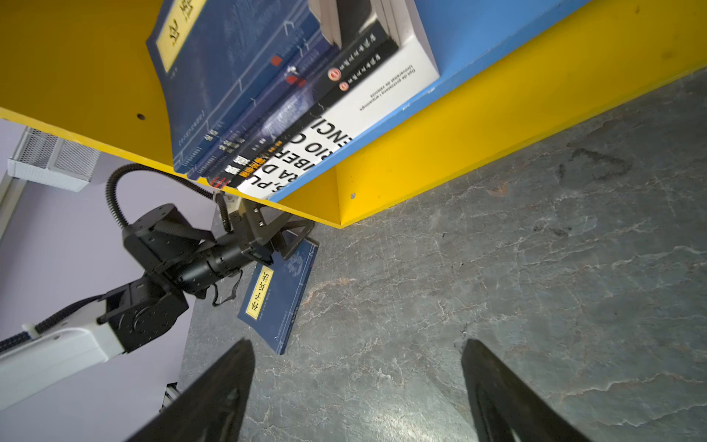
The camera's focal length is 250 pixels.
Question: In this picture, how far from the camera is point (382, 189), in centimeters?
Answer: approximately 36.0 cm

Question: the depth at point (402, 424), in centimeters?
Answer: approximately 27.8 cm

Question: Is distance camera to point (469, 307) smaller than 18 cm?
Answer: nope

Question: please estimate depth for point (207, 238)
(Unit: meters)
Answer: approximately 0.367 m

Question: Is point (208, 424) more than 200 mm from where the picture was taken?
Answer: nope

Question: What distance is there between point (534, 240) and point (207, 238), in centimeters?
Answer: approximately 41.4 cm

